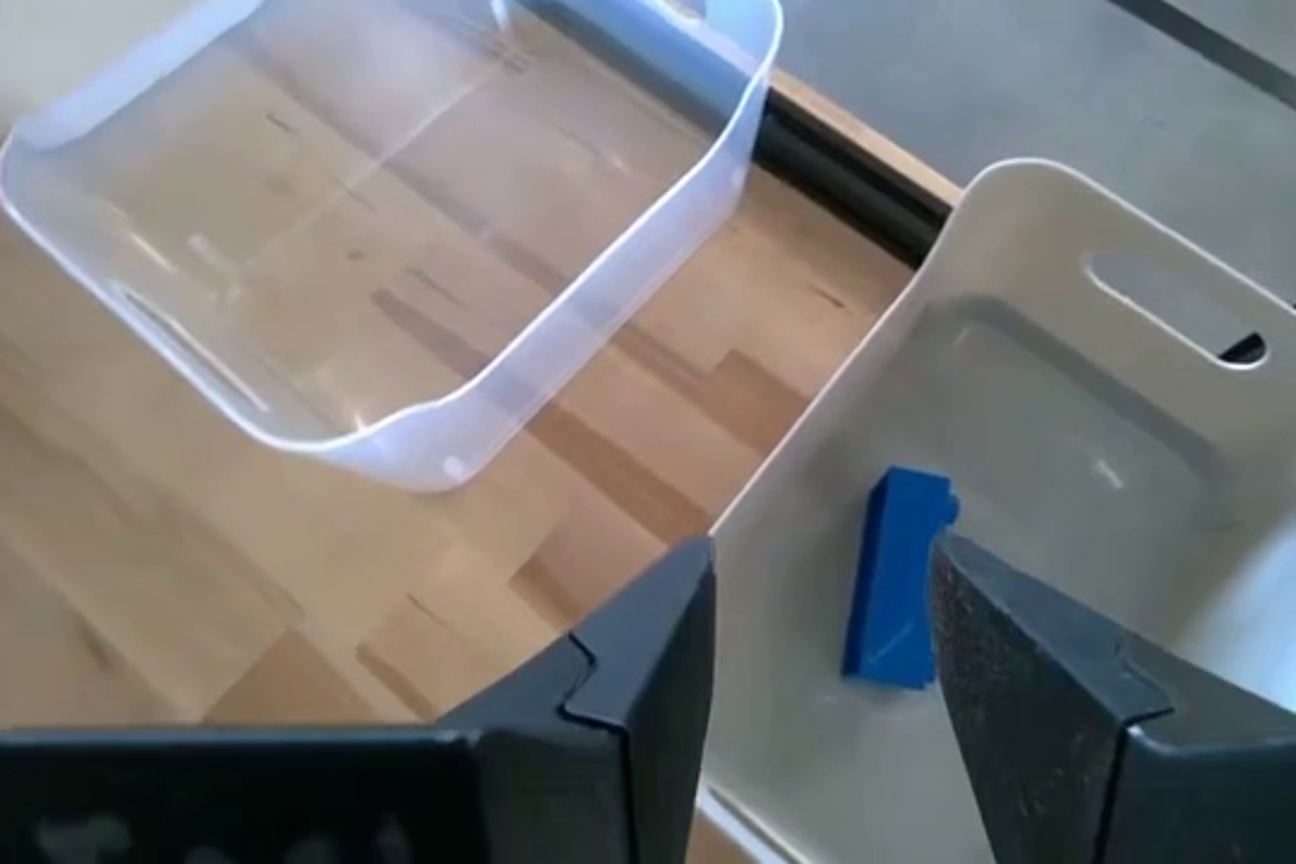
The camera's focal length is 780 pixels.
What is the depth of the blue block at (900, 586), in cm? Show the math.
Physical size ≈ 6.4 cm
Edges: (887, 682), (918, 471)
Apparent size = √((918 − 887)² + (682 − 471)²) = 213 px
Distance = focal length × physical size / apparent size = 780 × 6.4 / 213 = 23.4 cm
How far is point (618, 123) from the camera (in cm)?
31.8
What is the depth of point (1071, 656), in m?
0.069
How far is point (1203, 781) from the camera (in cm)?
5.0
